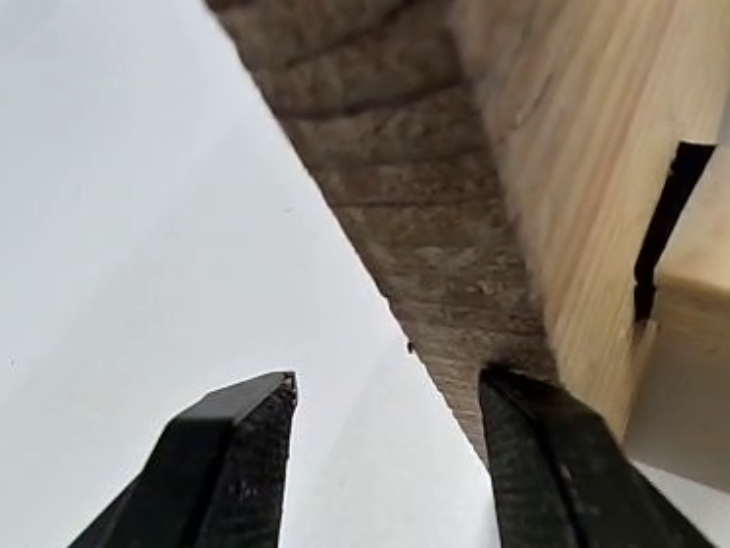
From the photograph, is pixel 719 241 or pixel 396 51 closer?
pixel 396 51

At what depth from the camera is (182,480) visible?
6.4cm

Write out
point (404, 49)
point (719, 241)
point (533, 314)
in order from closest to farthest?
point (404, 49)
point (533, 314)
point (719, 241)

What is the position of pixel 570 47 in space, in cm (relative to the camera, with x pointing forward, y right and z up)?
(6.9, 2.3, 2.5)

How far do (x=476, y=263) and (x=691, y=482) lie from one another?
84mm

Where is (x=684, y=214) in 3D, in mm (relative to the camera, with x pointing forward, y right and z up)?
(116, 61, 11)

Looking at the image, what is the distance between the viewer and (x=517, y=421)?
0.251ft

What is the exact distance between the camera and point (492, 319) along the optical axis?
0.08 m

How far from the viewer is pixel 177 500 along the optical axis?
0.203 ft

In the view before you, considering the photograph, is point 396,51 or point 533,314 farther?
point 533,314

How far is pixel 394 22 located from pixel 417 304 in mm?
41

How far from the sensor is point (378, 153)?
0.206ft

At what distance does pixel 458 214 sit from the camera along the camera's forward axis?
0.214ft

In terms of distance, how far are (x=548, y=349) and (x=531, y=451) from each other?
15 mm

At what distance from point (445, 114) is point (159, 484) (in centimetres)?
4.9

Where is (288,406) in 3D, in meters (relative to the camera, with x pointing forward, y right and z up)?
(0.095, -0.012, -0.022)

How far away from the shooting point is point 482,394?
0.09 meters

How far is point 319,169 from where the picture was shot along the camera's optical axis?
68 millimetres

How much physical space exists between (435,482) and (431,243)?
3.37 inches

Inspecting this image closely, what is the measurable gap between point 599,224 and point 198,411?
63 mm

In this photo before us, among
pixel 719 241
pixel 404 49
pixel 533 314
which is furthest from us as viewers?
pixel 719 241

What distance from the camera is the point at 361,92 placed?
0.190ft
